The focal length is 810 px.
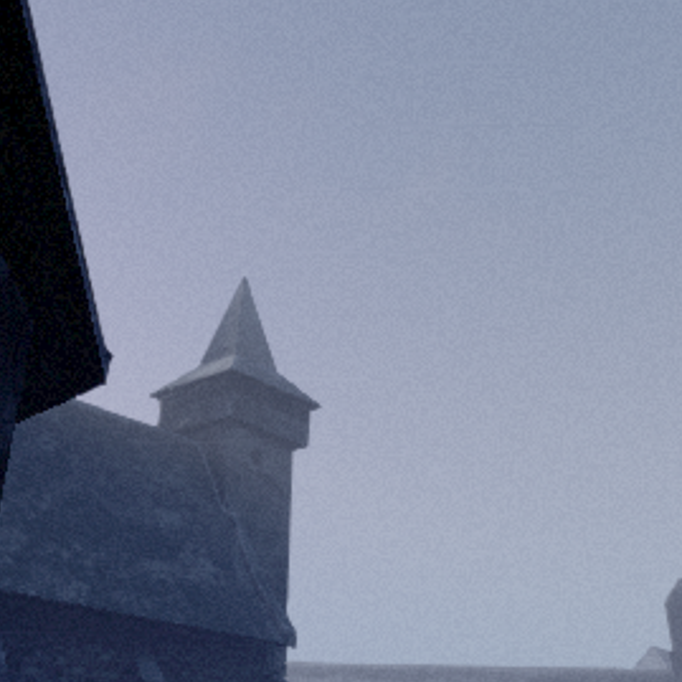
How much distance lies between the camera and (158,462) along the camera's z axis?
25.1m

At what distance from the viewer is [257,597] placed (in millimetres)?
23663

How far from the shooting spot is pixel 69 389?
6.17m

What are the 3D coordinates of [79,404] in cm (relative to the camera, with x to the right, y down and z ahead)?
(-824, 200, 2427)

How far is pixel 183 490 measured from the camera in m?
25.0

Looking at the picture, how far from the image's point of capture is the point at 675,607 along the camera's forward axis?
144 ft

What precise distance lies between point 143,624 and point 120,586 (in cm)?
110

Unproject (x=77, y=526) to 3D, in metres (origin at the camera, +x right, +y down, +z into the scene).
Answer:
(-6.96, 4.85, 20.37)

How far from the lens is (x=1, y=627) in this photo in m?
16.9

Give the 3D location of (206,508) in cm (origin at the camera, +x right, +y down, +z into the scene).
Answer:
(-437, 521, 2517)

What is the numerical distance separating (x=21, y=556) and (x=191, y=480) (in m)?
8.10

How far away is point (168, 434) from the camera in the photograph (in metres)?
26.7

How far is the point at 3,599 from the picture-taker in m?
17.2

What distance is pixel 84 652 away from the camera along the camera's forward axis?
60.3 ft
